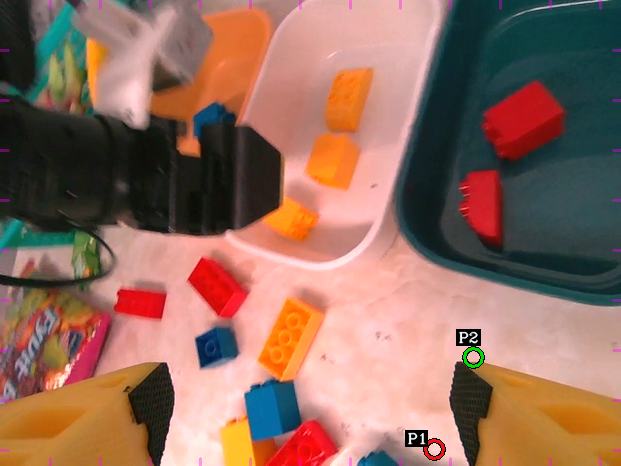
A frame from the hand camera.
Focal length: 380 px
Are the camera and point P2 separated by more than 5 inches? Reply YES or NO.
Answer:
YES
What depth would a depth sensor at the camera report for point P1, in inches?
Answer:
~10.6 inches
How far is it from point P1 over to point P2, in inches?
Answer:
~2.8 inches
